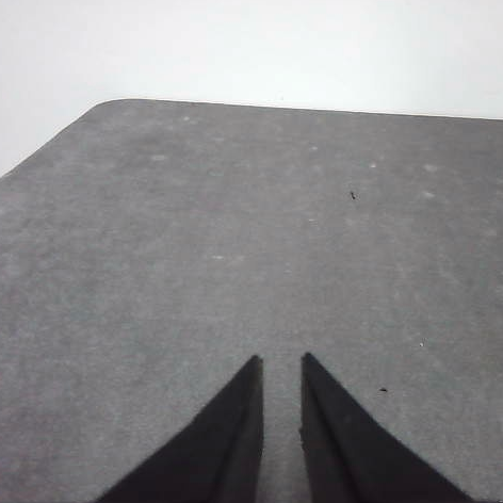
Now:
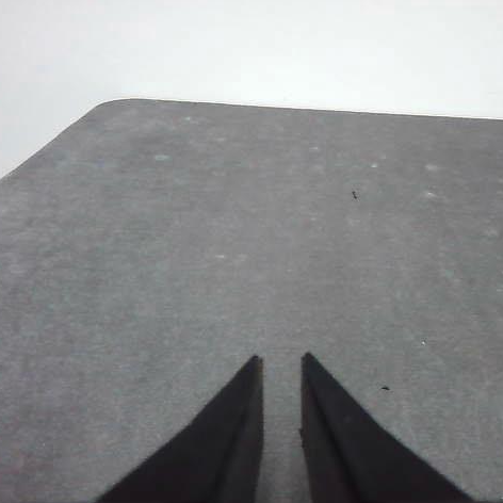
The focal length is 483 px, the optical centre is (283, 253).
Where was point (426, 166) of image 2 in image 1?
[425, 166]
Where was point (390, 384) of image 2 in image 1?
[389, 385]
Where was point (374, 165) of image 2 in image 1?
[373, 165]
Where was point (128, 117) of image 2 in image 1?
[126, 117]
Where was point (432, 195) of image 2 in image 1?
[430, 195]
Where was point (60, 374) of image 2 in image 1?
[56, 376]
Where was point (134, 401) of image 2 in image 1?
[131, 403]
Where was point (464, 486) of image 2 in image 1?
[462, 489]
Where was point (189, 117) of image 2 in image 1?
[187, 117]
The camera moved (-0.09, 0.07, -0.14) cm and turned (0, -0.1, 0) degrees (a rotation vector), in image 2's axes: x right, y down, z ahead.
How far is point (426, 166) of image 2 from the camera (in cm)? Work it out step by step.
Match in image 1: (425, 166)
Lens distortion: small
Corrected for the turn = (425, 166) rotated by (0, 0.1, 0) degrees = (426, 166)
Shift in x = 426 - 426 = 0 px, too small to triangulate
Depth by eye ≈ 55.7 cm
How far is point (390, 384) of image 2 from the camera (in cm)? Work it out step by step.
Match in image 1: (389, 385)
Lens distortion: small
Corrected for the turn = (389, 385) rotated by (0, 0.1, 0) degrees = (390, 385)
Shift in y = 385 - 384 = 1 px, too small to triangulate
Depth by eye ≈ 27.8 cm
